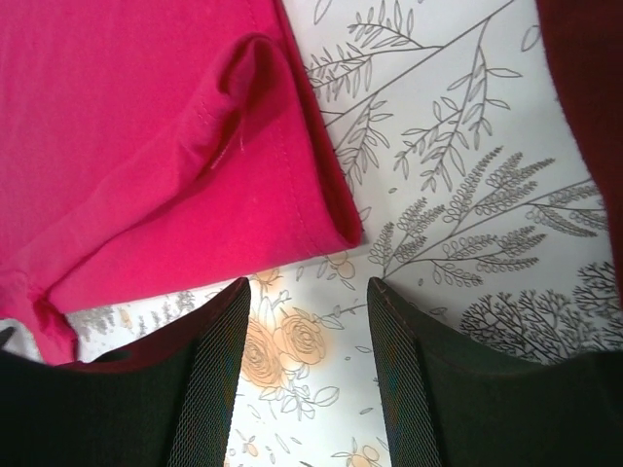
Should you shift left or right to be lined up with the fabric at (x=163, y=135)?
In this image, the fabric at (x=163, y=135) sits on the gripper's left.
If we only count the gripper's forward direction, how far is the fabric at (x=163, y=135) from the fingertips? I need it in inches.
Along where the gripper points, the separation between its tips and the fabric at (x=163, y=135) is 3.2 inches.
